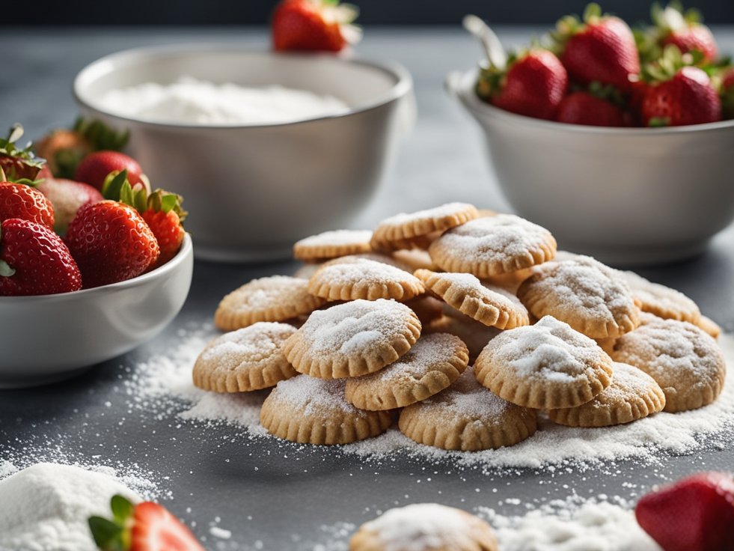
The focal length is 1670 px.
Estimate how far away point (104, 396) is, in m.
0.59
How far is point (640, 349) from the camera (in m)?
0.59
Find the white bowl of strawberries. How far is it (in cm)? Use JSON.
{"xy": [625, 134], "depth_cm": 66.4}
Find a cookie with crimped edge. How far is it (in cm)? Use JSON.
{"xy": [426, 543], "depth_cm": 48.9}
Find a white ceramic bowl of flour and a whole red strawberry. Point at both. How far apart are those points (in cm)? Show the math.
White ceramic bowl of flour: pixel (254, 137), depth ≈ 67.3 cm
Whole red strawberry: pixel (705, 522), depth ≈ 48.2 cm
Offset across the image ≈ 20.0 cm
Depth offset = 67.3 - 48.2 = 19.1 cm
Total distance = √(offset across the image² + depth offset²) = √(20.0² + 19.1²) = 27.7 cm
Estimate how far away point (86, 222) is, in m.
0.58
